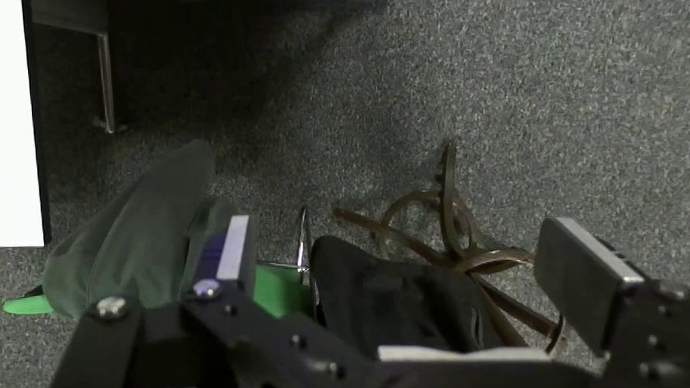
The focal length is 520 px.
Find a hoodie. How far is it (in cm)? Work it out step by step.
Position in the image: (144, 242)
Endpoints: (64, 315), (209, 196)
Apparent span = sqrt((209 - 64)**2 + (315 - 196)**2) = 188 px
Actual span ~ 28.2 cm
Depth = focal length * actual span / apparent span = 520 * 28.2 / 188 = 78.0 cm
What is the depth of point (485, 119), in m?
1.456
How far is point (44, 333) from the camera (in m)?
1.563
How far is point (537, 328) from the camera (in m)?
1.010
